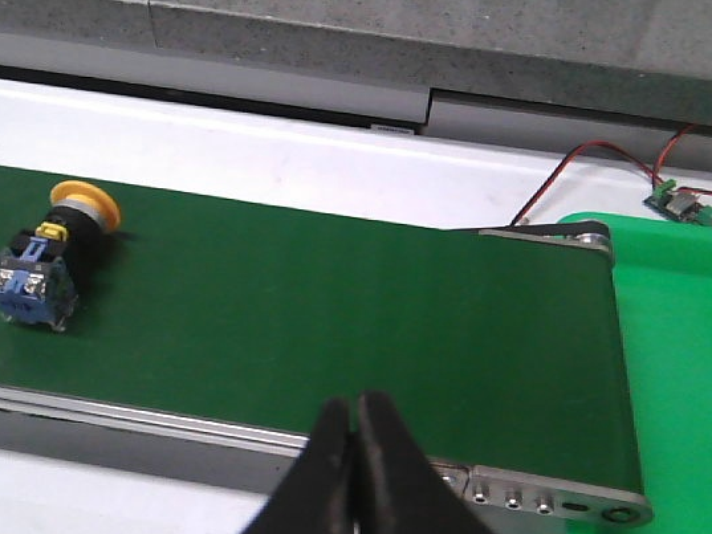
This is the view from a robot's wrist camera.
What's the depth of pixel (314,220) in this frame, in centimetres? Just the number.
39.3
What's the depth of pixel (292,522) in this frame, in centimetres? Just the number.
7.4
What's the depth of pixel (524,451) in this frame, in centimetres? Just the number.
29.9
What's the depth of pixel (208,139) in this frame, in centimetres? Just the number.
55.0
